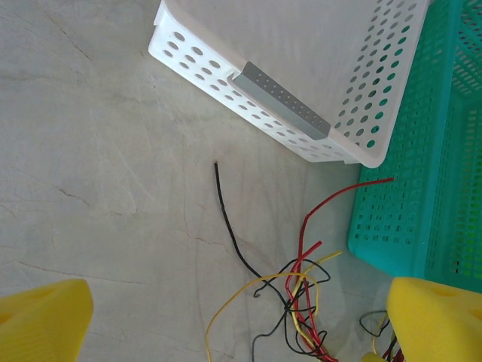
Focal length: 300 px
Question: More than 3 centimeters wide: is that true of the grey dotted strip? (Y/N)
Answer: N

Question: Of the teal basket at pixel (417, 222) and the white basket at pixel (340, 54), which lies nearer to the camera?
Answer: teal basket

Question: I'm wondering how far the white basket at pixel (340, 54) is from the grey dotted strip at pixel (253, 81). (in centimeters) Just the number.
Answer: 20.7

